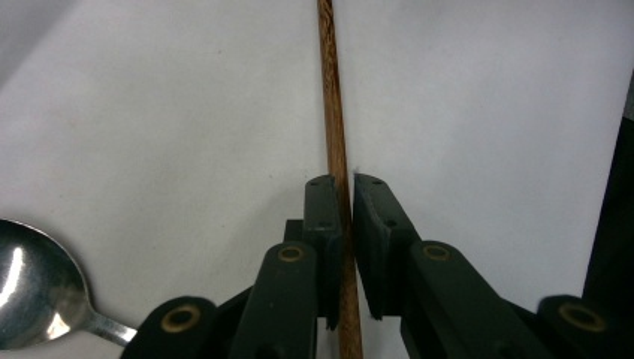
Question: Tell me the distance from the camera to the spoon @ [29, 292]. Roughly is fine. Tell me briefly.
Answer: The camera is 99 mm from the spoon @ [29, 292].

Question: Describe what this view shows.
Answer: A dark two-fingered gripper reaches in from the bottom over a plain white surface, with a thin brown wooden stick running between its fingers. Part of a shiny metal utensil shows at the lower left, and something dark is at the right edge.

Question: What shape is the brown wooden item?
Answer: It is long, thin and straight, like a slender rod.

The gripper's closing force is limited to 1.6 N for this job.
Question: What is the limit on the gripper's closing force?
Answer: 1.6 N

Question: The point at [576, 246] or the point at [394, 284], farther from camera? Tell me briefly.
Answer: Farther: the point at [576, 246]

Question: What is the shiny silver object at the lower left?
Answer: A metal spoon

